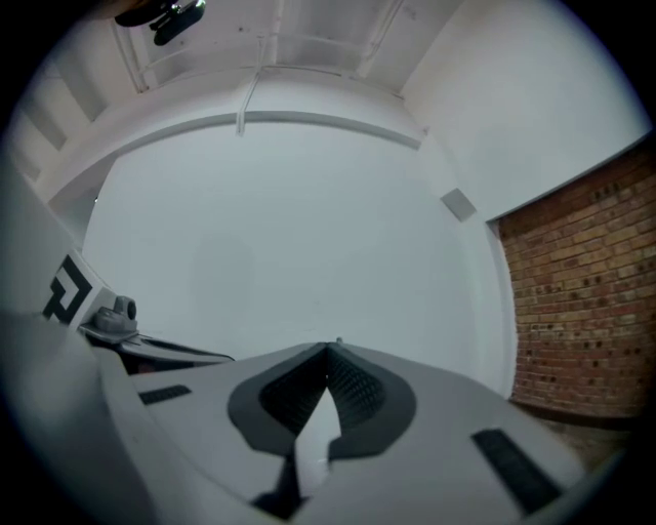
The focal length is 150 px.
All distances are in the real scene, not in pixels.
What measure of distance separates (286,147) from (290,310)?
2.422 feet

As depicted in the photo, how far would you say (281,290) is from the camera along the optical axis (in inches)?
19.79

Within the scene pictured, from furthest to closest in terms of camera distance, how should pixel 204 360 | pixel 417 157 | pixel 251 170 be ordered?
pixel 417 157
pixel 251 170
pixel 204 360

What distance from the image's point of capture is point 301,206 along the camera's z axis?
587mm

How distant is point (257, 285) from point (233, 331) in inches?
6.88

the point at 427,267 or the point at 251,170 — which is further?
the point at 427,267

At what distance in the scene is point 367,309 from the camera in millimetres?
560

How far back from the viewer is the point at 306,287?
526 millimetres

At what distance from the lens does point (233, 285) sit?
466 mm

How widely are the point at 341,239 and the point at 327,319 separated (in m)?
0.304

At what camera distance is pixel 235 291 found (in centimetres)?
46.3

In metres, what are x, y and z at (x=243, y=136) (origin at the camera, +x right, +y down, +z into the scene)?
(-0.433, -0.635, 0.592)

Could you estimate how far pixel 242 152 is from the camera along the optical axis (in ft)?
1.882

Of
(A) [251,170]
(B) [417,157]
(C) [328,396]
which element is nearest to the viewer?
(C) [328,396]

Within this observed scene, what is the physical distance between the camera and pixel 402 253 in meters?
0.657

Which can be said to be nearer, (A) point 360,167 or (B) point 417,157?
(A) point 360,167

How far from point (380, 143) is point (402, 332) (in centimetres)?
108.5

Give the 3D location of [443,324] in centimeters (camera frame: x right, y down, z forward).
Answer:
(56.4, 30.6, 63.5)

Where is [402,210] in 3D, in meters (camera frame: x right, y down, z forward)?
(0.369, -0.263, 0.718)

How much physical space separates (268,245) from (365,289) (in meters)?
0.394

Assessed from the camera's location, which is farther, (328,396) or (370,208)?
(370,208)

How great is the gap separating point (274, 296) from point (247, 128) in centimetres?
86.8

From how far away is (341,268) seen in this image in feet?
1.878
